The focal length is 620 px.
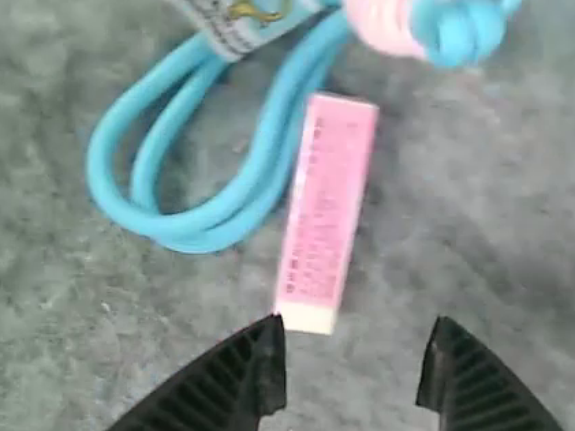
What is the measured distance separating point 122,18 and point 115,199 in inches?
1.84

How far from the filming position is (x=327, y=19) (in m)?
0.161

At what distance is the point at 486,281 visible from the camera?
0.568 ft

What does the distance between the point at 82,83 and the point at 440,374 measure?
116 millimetres

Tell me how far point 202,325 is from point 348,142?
0.219 ft

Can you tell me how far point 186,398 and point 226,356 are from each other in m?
0.016

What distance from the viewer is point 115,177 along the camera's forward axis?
0.556 ft

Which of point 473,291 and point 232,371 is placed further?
point 473,291

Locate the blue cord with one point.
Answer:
(197,225)

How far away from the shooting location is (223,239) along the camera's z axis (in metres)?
0.168

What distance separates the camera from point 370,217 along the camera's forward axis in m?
0.171

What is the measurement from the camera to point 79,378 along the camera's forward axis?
0.582 ft

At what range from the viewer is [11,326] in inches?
6.91

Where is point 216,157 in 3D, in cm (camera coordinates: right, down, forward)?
(-1.9, -1.6, 16.9)

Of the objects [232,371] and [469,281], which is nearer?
[232,371]

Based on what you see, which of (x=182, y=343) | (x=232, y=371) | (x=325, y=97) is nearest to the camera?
(x=232, y=371)

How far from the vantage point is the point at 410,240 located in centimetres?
17.2

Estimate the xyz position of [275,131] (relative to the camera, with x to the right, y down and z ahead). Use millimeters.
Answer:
(-3, -22, 162)
